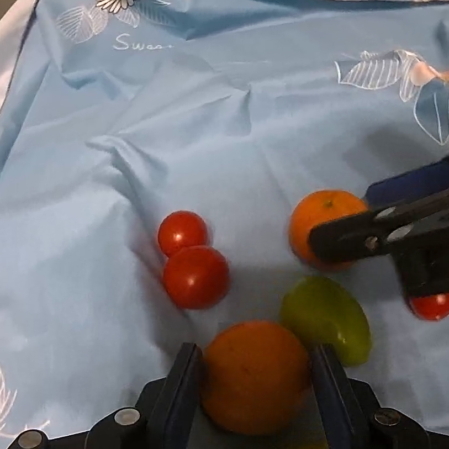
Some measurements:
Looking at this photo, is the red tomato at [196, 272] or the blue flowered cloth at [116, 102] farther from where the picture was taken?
The blue flowered cloth, by depth.
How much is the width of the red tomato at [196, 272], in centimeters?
Approximately 3.2 cm.
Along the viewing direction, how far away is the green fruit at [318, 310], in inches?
Estimated at 5.2 in.
